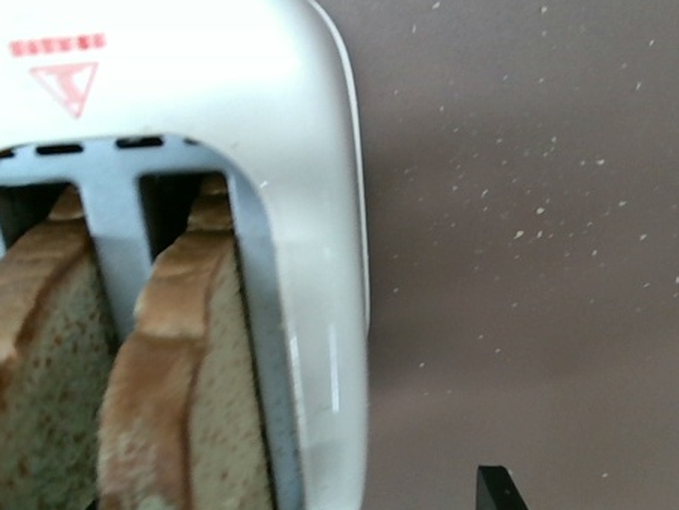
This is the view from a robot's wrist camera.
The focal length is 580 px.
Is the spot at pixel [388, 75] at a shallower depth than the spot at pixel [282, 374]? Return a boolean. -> false
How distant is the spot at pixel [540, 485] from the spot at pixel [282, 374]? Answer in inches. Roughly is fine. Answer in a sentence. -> The distance of the spot at pixel [282, 374] from the spot at pixel [540, 485] is about 11 inches.
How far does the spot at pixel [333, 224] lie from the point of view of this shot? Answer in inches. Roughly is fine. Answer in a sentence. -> The distance from the camera to the spot at pixel [333, 224] is 6 inches.
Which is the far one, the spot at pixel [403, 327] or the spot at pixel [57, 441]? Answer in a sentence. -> Between the spot at pixel [403, 327] and the spot at pixel [57, 441], the more distant from the lens is the spot at pixel [403, 327].
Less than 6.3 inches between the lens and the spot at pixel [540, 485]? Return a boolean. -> false
